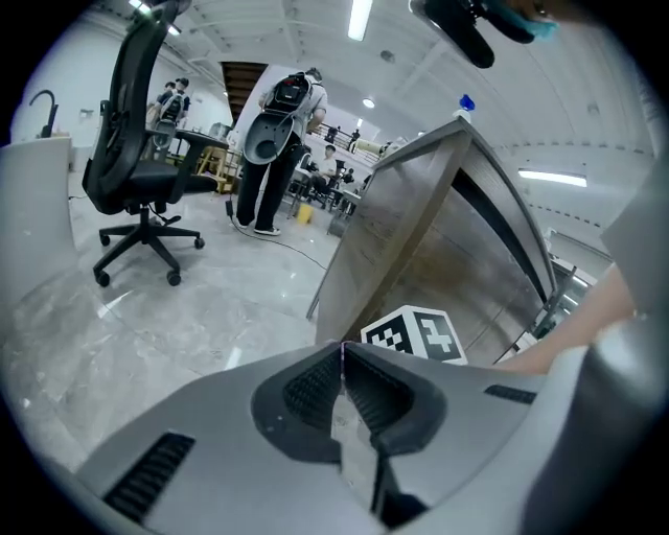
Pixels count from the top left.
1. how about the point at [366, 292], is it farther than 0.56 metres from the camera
No.
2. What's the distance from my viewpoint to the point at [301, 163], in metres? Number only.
2.357
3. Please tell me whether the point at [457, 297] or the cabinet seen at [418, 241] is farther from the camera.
point at [457, 297]
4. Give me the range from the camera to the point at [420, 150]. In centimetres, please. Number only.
23.3
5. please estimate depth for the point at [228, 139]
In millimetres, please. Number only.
1493
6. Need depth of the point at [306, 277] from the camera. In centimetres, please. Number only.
111.5
